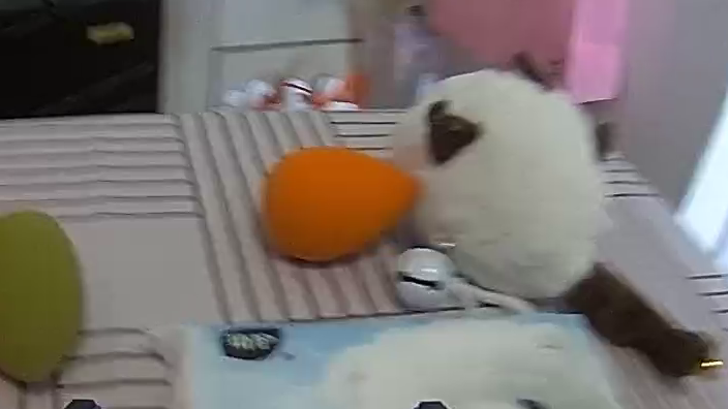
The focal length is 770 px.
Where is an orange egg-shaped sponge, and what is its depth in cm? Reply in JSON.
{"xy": [330, 213], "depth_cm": 25.0}
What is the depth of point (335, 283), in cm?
26.0
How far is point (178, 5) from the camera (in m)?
1.068
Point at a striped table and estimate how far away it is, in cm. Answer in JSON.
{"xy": [38, 158], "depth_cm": 30.1}
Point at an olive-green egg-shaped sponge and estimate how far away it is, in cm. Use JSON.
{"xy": [18, 293], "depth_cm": 20.4}
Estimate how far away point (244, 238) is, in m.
0.276
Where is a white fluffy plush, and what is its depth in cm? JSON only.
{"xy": [516, 187], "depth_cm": 23.4}
